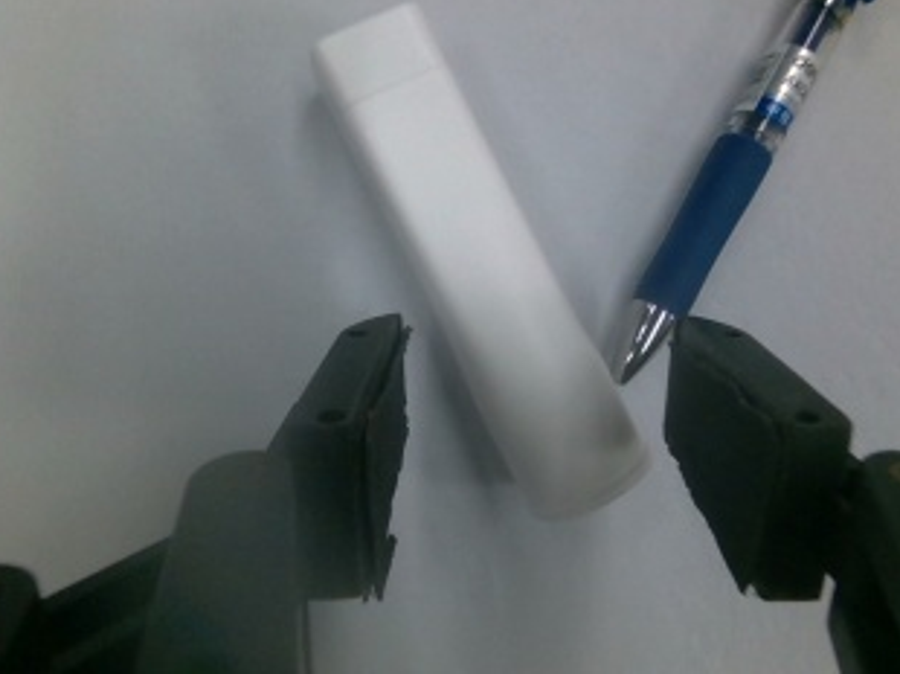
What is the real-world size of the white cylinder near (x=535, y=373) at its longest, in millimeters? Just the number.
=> 97
